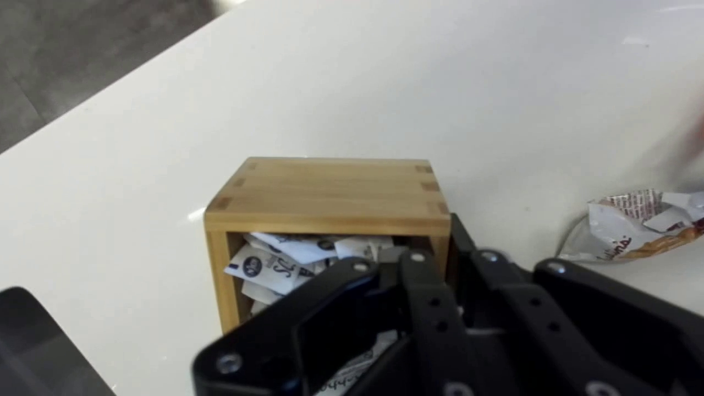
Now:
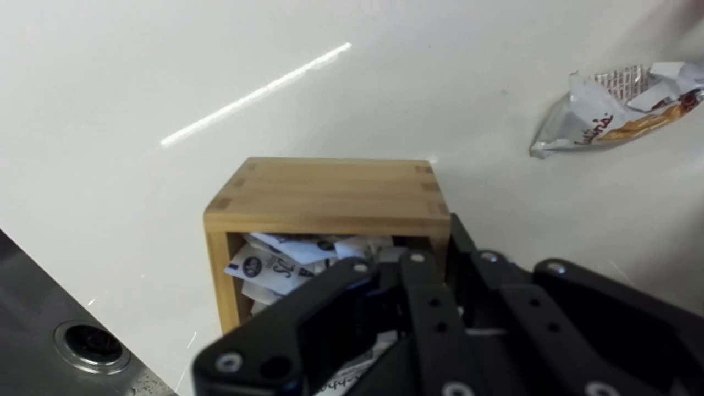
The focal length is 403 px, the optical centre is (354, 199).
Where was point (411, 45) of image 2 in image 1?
[441, 169]
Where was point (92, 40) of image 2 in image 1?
[164, 162]
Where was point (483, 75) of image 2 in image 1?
[507, 194]
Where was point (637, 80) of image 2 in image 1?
[650, 201]
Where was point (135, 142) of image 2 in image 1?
[190, 246]
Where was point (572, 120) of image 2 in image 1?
[593, 240]
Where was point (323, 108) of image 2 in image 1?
hidden
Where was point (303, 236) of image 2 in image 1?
moved
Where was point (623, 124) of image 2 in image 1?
[642, 245]
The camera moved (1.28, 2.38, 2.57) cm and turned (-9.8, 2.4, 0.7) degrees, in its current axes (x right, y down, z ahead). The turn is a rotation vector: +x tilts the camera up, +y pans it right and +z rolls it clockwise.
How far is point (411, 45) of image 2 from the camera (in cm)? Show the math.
In image 1: (441, 169)
Lens distortion: small
Without the rotation = (441, 169) rotated by (9.8, -2.4, -0.7) degrees = (425, 98)
Disparity in y = 98 - 45 = 53 px
Pixels from centre = 98 - 199 = -101 px
Depth = (focal length * move down - pixels from centre * move ahead) / disparity = (403 * 2.38 - (-101) * 2.57) / 53 = (959.14 - (-259.57)) / 53 = 1218.71 / 53 = 23.0 cm
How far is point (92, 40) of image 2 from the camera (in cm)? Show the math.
In image 1: (164, 162)
Lens distortion: small
Without the rotation = (164, 162) rotated by (9.8, -2.4, -0.7) degrees = (136, 92)
Disparity in y = 92 - 40 = 52 px
Pixels from centre = 92 - 199 = -107 px
Depth = (focal length * move down - pixels from centre * move ahead) / disparity = (403 * 2.38 - (-107) * 2.57) / 52 = (959.14 - (-274.99)) / 52 = 1234.13 / 52 = 23.7 cm
